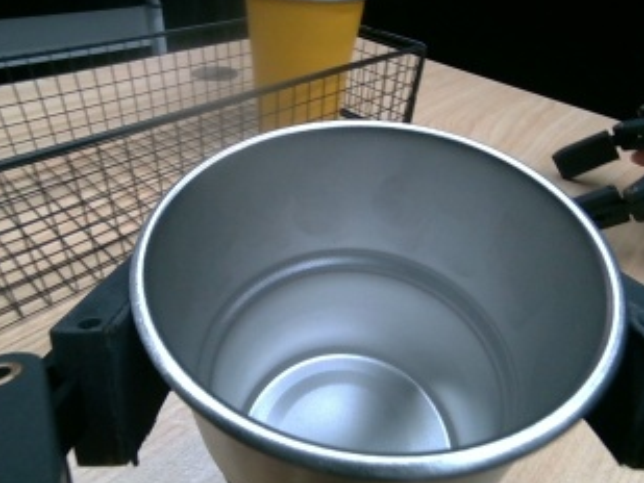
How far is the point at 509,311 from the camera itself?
0.09m

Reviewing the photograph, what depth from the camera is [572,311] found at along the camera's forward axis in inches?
2.96

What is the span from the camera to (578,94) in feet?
2.94

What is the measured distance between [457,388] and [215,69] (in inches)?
18.52

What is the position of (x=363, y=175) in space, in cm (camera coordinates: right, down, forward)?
(0.9, -1.4, 9.8)

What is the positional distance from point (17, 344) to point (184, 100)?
0.28m

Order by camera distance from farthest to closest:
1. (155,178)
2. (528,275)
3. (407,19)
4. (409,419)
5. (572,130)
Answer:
(407,19) > (572,130) > (155,178) > (409,419) > (528,275)

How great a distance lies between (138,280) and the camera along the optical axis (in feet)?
0.21

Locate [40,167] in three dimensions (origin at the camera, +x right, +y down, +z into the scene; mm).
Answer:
(-197, -52, 310)

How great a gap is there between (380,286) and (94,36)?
6.213 ft

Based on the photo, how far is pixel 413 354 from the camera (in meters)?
0.12

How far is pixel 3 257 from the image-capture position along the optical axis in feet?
0.78

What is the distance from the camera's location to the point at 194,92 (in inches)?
17.17

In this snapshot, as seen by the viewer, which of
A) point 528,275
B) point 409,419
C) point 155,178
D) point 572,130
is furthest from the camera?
point 572,130

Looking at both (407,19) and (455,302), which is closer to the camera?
(455,302)

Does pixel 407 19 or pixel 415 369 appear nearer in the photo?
pixel 415 369

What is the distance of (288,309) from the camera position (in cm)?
11.5

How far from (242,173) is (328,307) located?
4.7 cm

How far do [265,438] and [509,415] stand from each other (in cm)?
5.9

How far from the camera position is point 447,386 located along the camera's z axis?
0.11m

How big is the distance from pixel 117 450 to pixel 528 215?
8.1cm

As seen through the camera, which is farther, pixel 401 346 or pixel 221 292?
pixel 401 346

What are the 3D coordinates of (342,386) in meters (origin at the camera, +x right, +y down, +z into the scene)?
(0.006, 0.039, 0.123)
